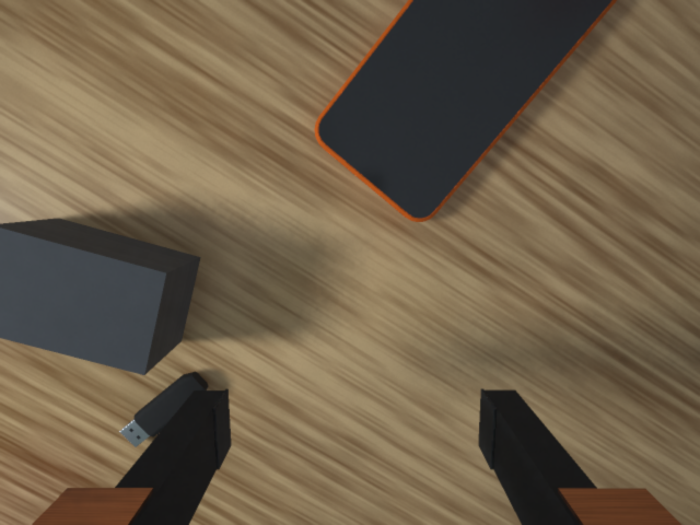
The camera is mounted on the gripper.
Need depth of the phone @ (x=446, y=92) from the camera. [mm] Close to 188 millimetres.
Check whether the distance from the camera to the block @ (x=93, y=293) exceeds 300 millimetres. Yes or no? No
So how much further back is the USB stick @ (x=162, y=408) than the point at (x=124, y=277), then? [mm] By about 44 millimetres.
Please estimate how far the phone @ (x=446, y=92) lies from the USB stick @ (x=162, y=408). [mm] That's roughly 208 millimetres.
